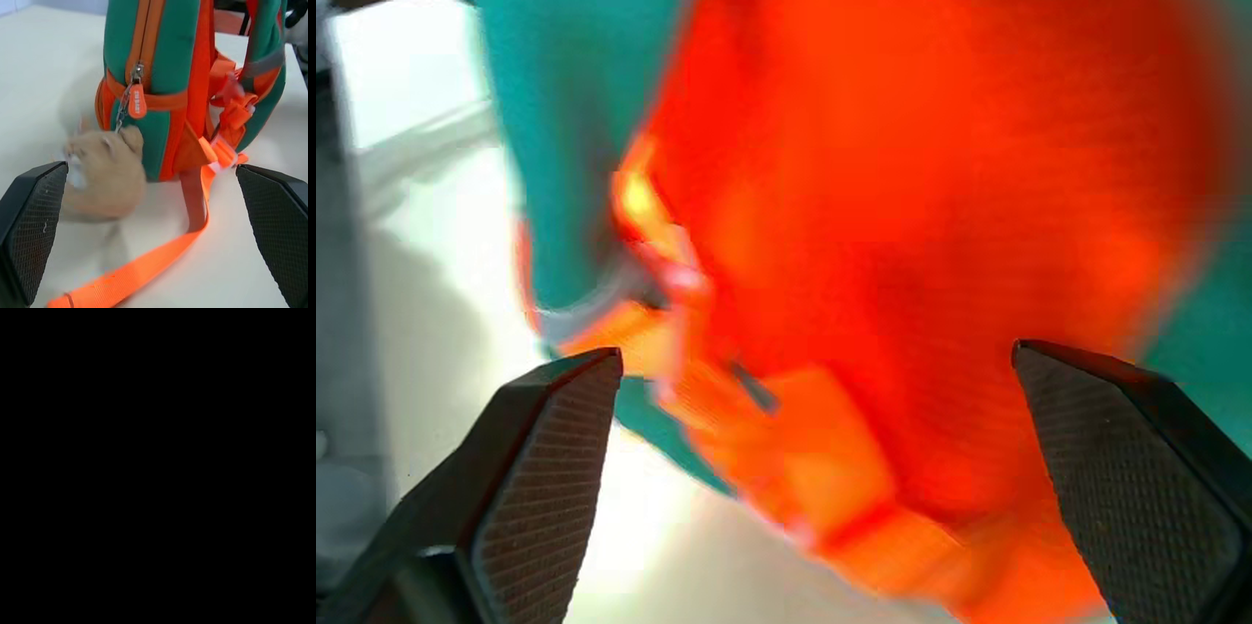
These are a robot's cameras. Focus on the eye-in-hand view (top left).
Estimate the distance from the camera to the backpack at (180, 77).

Approximately 20.0 centimeters.

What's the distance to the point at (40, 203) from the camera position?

Approximately 7.2 centimeters.

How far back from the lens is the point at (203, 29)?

Approximately 19.0 centimeters.

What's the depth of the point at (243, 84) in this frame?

Approximately 24.3 centimeters.

